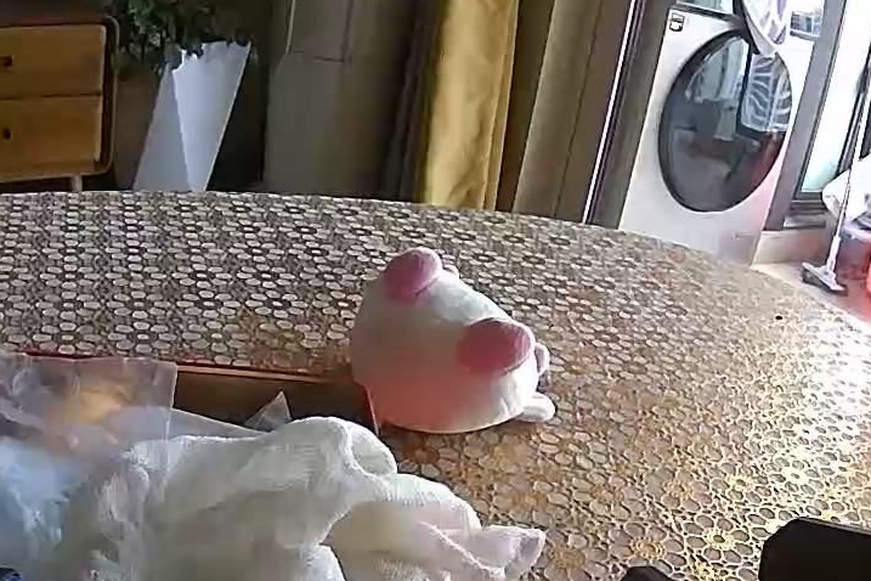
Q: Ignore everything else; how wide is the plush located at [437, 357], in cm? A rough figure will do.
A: Around 11 cm.
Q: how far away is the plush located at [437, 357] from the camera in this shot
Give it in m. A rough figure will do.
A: Around 0.48 m.
